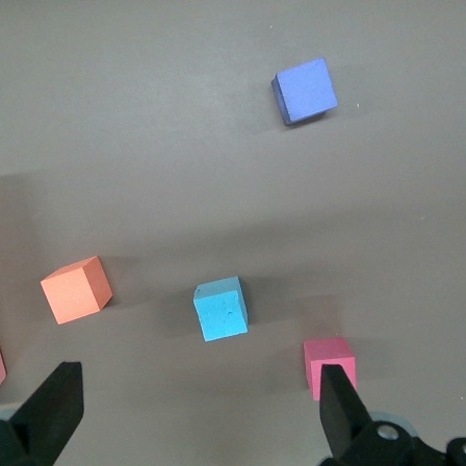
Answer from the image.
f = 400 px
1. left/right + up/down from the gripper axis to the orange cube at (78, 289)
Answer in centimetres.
The alignment correction needed for the orange cube at (78, 289) in the tool frame is 18.3 centimetres to the left and 5.6 centimetres down.
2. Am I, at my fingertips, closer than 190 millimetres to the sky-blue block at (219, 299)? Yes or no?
no
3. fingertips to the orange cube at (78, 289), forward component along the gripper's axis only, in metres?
It's 0.346 metres.
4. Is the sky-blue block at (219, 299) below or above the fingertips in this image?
The sky-blue block at (219, 299) appears above the fingertips in the image.
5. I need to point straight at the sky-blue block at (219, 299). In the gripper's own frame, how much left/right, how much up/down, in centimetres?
The sideways and vertical offset from the gripper's axis to the sky-blue block at (219, 299) is 0.2 centimetres to the left and 6.7 centimetres down.
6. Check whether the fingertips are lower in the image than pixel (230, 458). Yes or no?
No.
